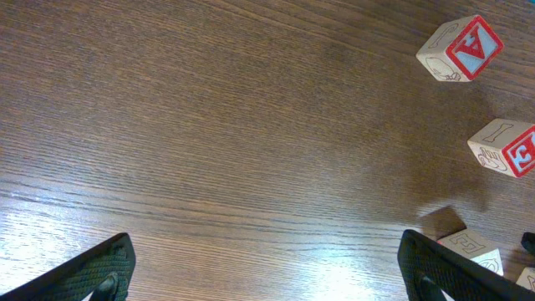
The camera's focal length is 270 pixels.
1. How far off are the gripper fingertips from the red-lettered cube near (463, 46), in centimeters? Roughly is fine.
18 cm away.
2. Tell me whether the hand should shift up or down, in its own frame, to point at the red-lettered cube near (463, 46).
Shift up.
